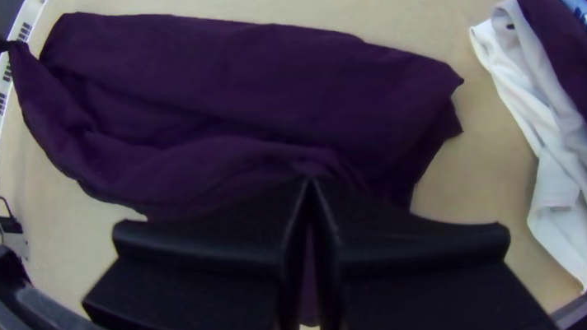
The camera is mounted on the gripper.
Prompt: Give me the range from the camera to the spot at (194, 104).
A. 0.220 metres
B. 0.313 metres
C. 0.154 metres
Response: A

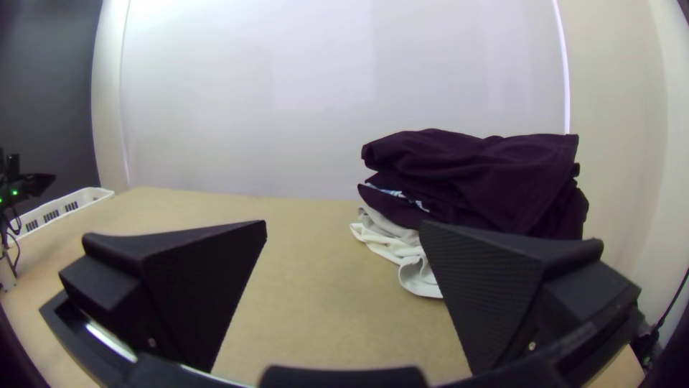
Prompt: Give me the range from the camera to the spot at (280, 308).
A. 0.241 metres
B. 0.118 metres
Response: A

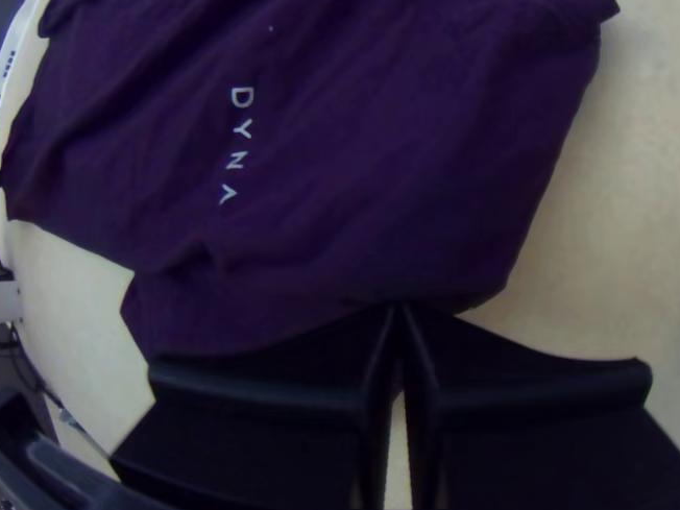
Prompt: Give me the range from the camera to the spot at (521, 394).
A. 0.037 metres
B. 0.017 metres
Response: A

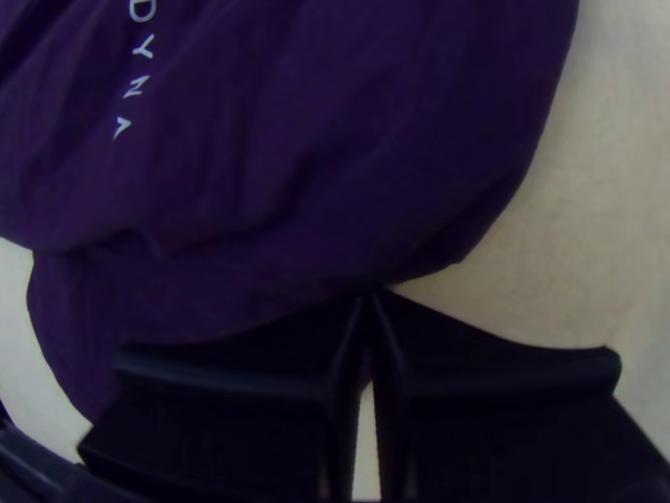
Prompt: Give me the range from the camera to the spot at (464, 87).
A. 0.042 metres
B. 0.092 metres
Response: B

